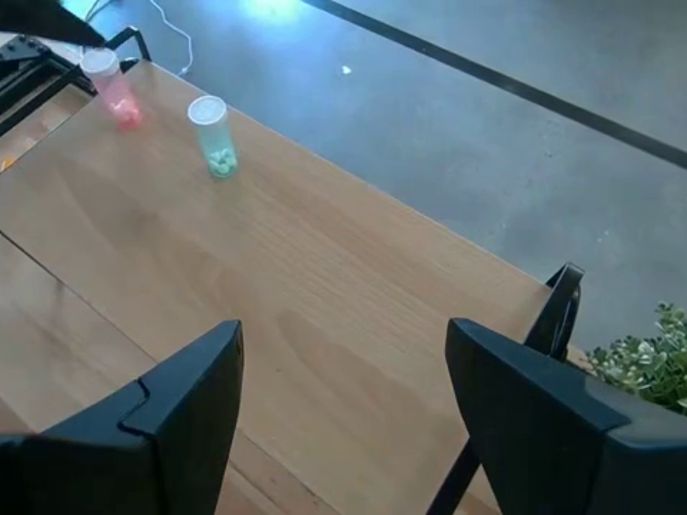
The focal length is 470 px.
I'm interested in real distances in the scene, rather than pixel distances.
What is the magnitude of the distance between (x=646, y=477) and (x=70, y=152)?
425mm

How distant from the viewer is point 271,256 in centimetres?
33.3

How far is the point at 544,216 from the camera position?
1.530m

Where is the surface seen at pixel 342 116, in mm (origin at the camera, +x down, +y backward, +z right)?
(-512, -1700, -6)

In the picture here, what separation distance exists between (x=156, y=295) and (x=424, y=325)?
18.3cm

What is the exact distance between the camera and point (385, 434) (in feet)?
0.921

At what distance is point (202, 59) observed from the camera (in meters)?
1.827

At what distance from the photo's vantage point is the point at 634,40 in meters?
1.938

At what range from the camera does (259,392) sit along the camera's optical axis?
0.288m

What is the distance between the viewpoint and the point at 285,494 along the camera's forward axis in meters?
0.396

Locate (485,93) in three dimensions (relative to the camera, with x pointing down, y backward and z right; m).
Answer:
(-0.609, -1.774, 0.525)

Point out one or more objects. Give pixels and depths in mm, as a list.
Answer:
- pink medicine bottle (115, 89): 351 mm

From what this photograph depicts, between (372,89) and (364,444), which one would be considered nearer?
(364,444)

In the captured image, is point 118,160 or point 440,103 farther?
point 440,103

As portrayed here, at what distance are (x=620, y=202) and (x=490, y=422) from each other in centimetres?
173.1

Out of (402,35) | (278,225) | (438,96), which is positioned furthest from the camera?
(402,35)

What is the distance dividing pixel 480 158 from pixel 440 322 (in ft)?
4.685

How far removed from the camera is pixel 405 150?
64.41 inches
